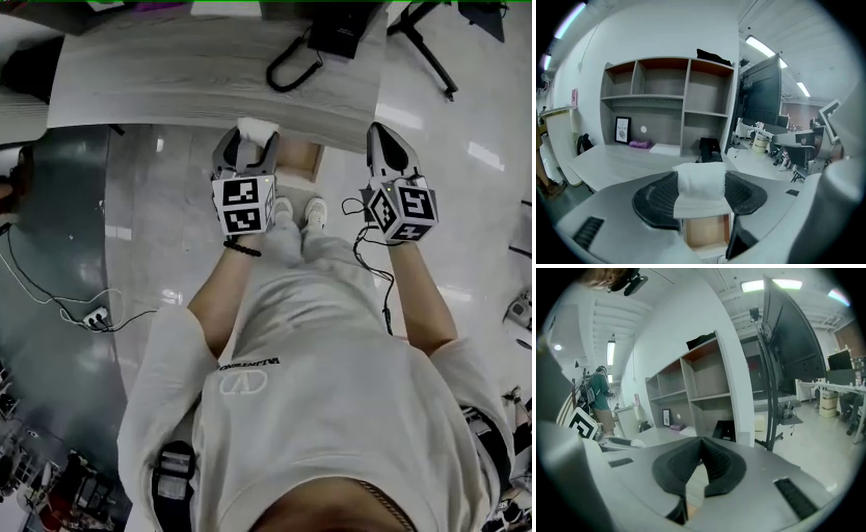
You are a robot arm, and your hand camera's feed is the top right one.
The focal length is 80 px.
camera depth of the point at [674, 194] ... 7.7 centimetres.
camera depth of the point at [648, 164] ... 33.8 centimetres.
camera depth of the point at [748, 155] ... 207.9 centimetres.
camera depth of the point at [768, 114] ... 56.3 centimetres.
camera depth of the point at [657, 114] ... 49.2 centimetres.
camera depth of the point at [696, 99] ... 49.7 centimetres.
